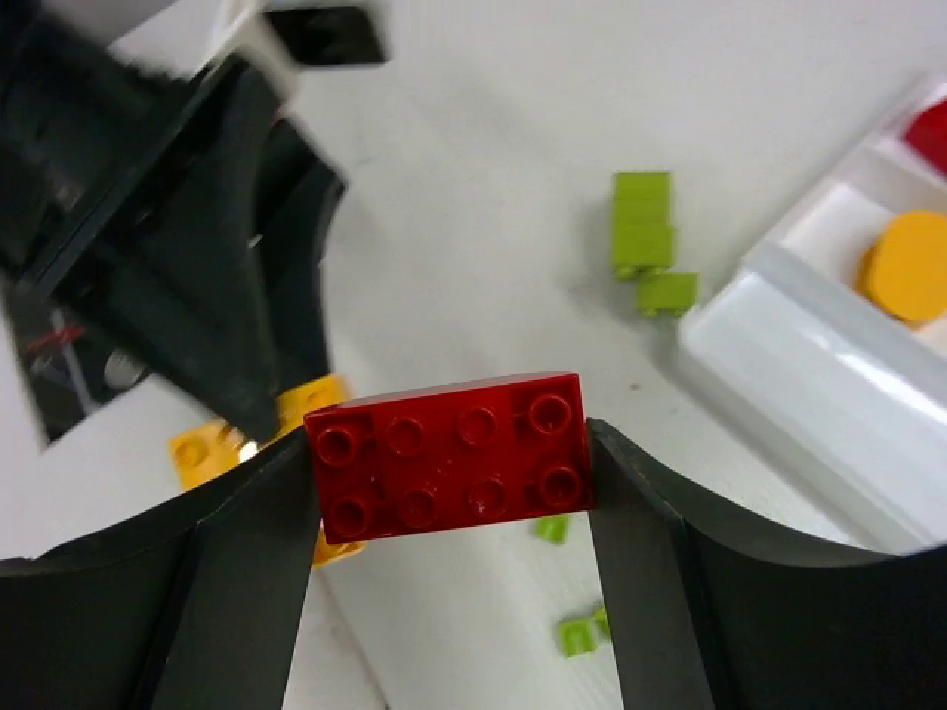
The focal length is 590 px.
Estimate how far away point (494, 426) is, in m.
0.129
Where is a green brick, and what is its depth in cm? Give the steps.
Location: (662, 292)
Endpoints: (637, 295), (697, 292)
Size in the image = √((697 − 637)² + (295 − 292)²) = 60 px
True size ≈ 3.0 cm
Distance from the camera = focal length × true size ÷ size in the image = 590 × 3.0 ÷ 60 = 29.5 cm
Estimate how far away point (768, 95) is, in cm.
37.7
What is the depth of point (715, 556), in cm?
6.6
